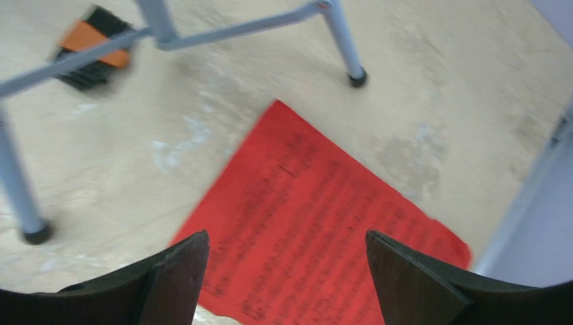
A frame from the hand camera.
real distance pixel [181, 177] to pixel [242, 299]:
131 mm
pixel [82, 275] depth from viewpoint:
255 mm
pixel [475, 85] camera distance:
365 mm
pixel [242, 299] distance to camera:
283 mm
